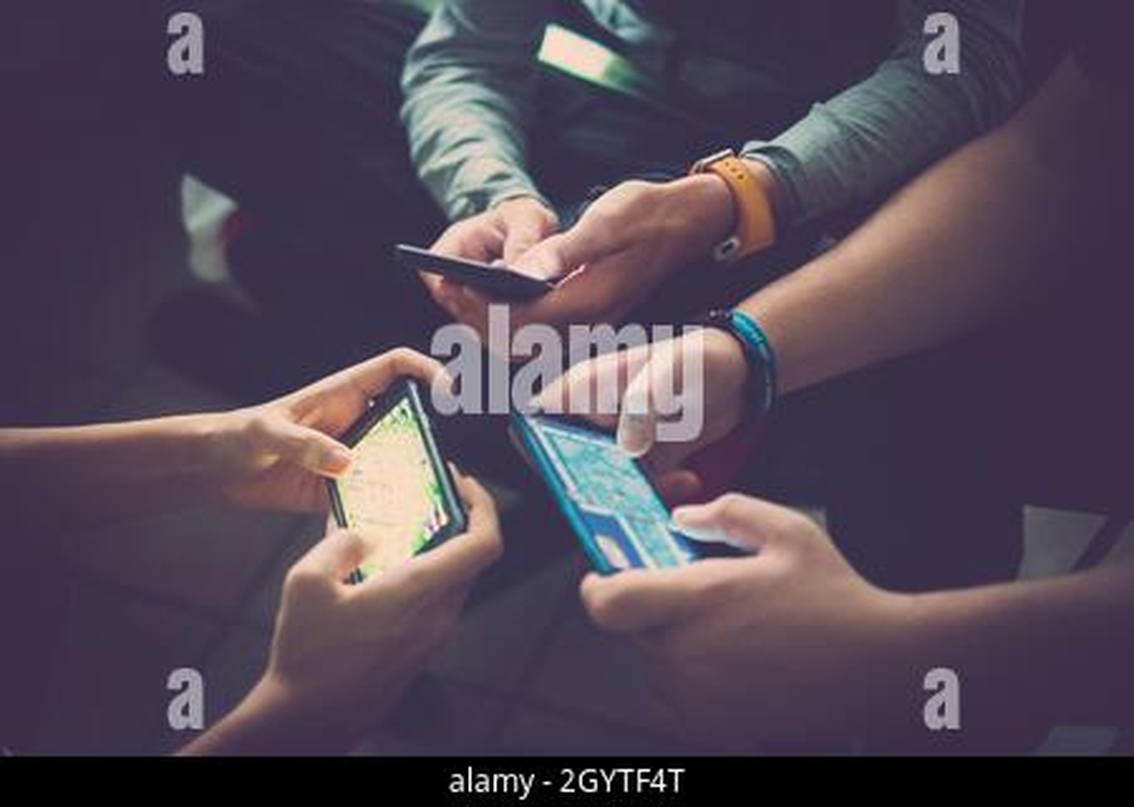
1. Need depth of the wristwatch at <747, 208> from the camera. Report lengths in m.
0.863 m
2. Give your best guess for how wide the wristwatch at <747, 208> is. Report lengths in m.
0.042 m
